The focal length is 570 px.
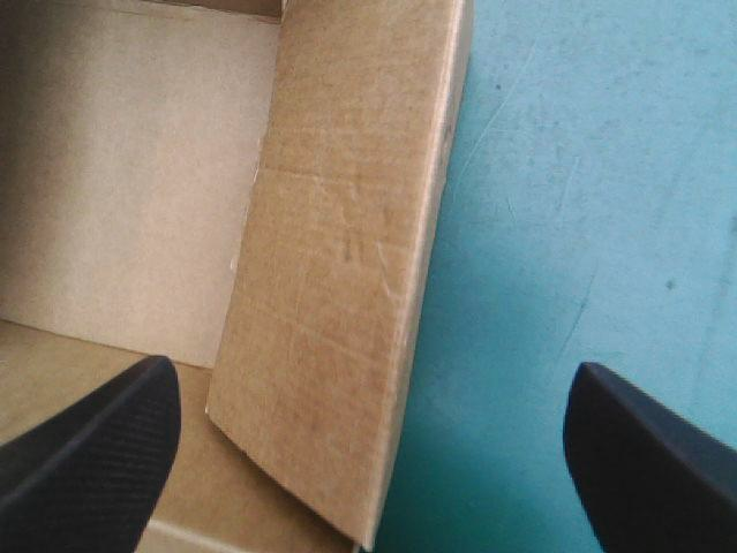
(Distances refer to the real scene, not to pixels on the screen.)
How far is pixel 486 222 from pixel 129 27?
20.9 cm

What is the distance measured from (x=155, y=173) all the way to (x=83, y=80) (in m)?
0.064

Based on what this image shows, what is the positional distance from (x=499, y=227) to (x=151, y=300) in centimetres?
18.0

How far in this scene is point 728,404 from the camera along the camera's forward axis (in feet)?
0.824

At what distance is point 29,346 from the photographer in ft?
0.929

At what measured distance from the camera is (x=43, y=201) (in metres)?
0.306

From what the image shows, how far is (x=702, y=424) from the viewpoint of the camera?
25.4cm

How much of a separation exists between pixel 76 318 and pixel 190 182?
0.096 meters

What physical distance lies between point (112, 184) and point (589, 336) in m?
0.249

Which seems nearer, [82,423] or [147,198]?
[82,423]

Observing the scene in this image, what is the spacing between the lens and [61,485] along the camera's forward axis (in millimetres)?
80

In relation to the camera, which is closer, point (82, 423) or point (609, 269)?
point (82, 423)

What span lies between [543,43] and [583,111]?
36 millimetres

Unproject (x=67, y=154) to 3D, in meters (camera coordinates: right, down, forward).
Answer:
(-0.160, -0.065, 0.302)

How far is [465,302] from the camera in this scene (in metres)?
0.270

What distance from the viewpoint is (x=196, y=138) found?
0.951 ft

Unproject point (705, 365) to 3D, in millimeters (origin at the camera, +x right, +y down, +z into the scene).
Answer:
(146, 39, 252)

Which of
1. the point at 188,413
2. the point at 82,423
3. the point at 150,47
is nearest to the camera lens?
the point at 82,423

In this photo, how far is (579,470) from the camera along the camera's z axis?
0.117 metres

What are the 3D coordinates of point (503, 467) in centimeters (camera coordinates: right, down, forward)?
(6.2, 8.8, 27.0)

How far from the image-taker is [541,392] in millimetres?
265

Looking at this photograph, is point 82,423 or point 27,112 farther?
point 27,112

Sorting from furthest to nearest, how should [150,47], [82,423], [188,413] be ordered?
[150,47]
[188,413]
[82,423]
